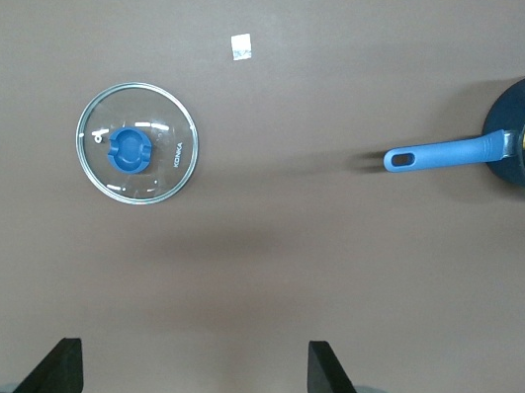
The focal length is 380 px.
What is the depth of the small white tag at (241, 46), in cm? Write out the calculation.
Actual size ~ 3.2 cm
Opposite edges: (240, 35), (243, 60)
Apparent size = sqrt((243 - 240)**2 + (60 - 35)**2) = 25 px
Distance = focal length * actual size / apparent size = 380 * 3.2 / 25 = 48.6 cm
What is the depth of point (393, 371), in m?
0.636
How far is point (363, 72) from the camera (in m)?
0.519
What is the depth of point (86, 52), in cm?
51.3
